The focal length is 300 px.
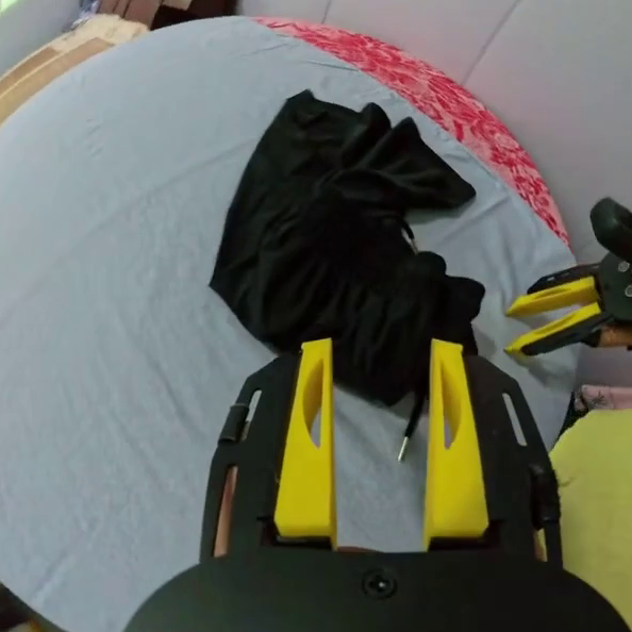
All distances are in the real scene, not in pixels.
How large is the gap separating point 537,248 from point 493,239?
0.358 feet

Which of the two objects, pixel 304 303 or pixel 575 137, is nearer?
pixel 304 303

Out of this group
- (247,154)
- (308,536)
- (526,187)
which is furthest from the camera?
(526,187)

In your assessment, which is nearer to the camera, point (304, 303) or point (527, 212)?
point (304, 303)

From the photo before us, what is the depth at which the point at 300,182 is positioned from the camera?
0.339m

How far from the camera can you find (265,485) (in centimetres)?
6.9

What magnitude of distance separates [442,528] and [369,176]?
1.190 feet

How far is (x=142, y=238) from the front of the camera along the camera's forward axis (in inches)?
11.76

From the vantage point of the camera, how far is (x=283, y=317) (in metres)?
0.257

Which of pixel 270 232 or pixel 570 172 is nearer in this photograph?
pixel 270 232

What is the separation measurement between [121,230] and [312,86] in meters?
0.400

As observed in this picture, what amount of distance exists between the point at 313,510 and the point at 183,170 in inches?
15.50

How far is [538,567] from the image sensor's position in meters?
0.033

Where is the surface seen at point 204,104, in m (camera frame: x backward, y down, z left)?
(-0.397, -0.323, 0.185)

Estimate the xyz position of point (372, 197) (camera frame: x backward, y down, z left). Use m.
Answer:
(-0.342, -0.142, -0.063)

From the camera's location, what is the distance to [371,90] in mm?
517

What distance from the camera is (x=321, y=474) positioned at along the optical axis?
70mm

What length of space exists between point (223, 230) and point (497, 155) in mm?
577

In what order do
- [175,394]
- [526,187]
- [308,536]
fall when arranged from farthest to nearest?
[526,187] > [175,394] > [308,536]

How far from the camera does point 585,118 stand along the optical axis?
43.6cm

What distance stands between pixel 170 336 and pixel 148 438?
91 mm

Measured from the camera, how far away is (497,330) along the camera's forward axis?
1.086ft

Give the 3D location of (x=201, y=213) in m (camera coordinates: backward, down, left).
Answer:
(-0.320, -0.113, 0.129)
